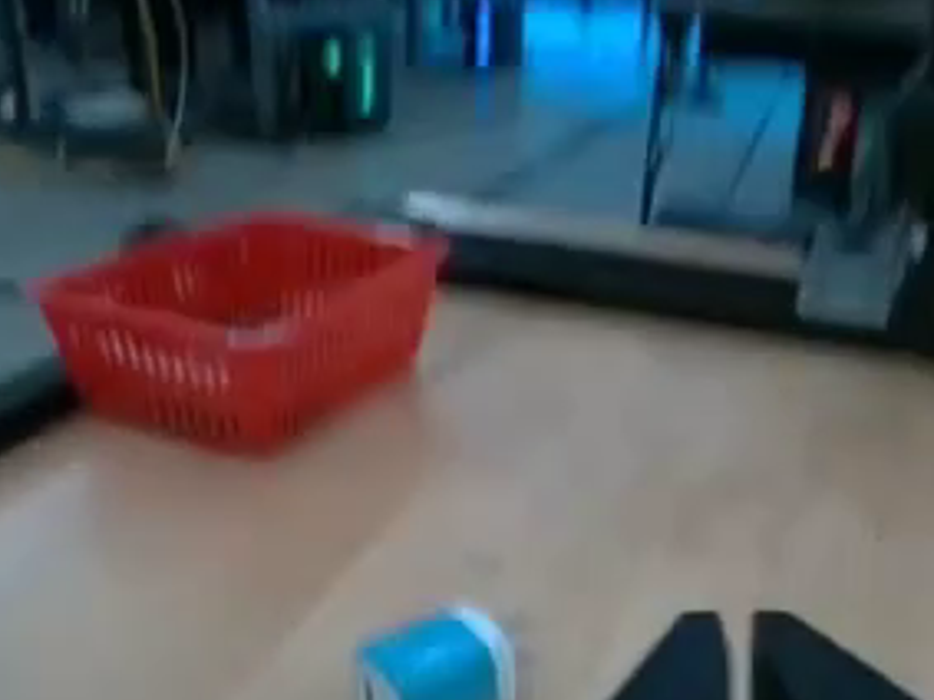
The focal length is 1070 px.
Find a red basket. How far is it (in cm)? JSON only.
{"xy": [265, 345], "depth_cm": 39.7}
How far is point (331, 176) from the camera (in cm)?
377.7
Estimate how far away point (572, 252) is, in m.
0.647
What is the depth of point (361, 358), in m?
0.467
